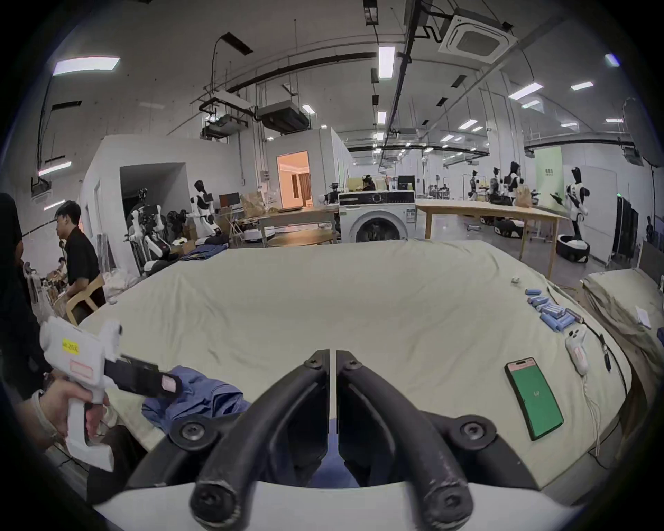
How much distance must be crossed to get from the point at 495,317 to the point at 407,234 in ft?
3.760

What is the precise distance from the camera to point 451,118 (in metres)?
5.470

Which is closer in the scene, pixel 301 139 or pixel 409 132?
pixel 301 139

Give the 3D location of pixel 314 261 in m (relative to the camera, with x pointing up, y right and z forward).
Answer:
(0.020, -0.078, 0.854)

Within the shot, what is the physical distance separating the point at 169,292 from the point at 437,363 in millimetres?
938

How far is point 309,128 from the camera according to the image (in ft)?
18.153

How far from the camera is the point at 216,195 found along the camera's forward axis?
187.83 inches

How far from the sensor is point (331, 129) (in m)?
5.312

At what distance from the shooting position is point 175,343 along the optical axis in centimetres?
36.4

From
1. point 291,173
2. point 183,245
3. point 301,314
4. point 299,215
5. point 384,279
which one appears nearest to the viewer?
point 301,314

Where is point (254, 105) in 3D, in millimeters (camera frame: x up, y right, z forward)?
(5002, -2425, 4482)

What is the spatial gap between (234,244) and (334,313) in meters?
4.385

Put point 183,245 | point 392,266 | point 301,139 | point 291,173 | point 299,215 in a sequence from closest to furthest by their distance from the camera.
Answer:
point 392,266, point 299,215, point 183,245, point 301,139, point 291,173

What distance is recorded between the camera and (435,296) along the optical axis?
48.5cm

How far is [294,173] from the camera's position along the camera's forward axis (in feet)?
20.749

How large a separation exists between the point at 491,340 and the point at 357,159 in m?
8.313

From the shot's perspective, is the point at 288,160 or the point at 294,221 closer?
the point at 294,221

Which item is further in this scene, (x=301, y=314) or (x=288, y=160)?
(x=288, y=160)

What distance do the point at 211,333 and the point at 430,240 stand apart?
1.049m

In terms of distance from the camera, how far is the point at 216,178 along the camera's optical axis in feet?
15.446

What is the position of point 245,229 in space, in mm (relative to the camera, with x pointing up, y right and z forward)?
(823, -1940, 4086)

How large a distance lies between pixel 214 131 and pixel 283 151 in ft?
7.778

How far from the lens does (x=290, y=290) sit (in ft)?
1.996
